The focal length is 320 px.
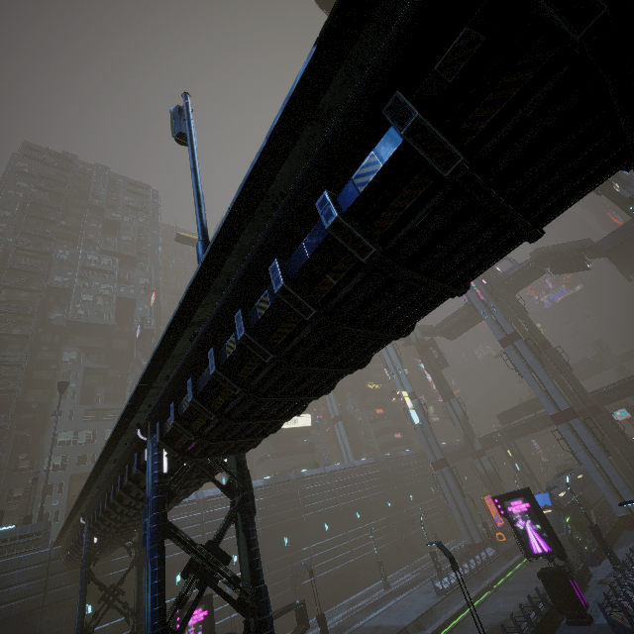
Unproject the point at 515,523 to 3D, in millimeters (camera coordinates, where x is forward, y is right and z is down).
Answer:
(18750, 11748, 12217)

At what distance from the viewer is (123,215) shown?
2640 inches

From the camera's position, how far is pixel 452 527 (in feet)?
166

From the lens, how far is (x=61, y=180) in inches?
2421

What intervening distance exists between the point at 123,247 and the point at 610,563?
76.9 metres

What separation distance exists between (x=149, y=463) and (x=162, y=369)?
314 centimetres

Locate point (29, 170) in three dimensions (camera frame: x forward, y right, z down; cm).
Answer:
(6175, -5606, -2846)

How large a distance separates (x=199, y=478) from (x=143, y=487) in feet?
6.50

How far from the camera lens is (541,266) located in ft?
158

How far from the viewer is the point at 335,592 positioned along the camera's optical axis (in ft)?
117

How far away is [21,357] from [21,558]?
2698cm

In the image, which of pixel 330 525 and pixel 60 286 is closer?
pixel 330 525

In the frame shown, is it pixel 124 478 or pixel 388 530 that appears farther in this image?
pixel 388 530

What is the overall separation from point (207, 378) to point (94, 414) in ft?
164

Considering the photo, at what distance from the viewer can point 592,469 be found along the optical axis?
1145 inches

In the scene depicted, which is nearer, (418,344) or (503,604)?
(503,604)

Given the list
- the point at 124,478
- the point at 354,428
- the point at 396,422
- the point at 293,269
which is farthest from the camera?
the point at 396,422

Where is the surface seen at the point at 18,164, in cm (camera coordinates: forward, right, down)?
(6122, -5768, -2937)

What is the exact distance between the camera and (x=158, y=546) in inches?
316

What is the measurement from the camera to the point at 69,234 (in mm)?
58781

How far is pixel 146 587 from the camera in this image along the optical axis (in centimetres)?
797

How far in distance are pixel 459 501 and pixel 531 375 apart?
17.3m

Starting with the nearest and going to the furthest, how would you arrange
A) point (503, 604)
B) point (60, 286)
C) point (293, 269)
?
point (293, 269) < point (503, 604) < point (60, 286)
